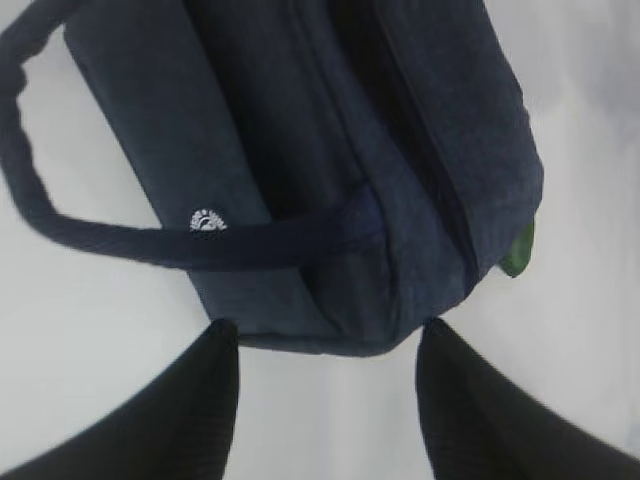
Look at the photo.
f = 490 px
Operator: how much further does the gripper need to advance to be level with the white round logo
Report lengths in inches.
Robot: roughly 5.4 inches
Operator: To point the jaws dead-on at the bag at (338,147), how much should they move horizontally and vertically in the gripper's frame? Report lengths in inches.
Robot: 0.1 inches right and 1.6 inches up
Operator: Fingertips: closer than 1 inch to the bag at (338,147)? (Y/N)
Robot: N
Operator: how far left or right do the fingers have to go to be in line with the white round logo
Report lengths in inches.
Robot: 2.5 inches left
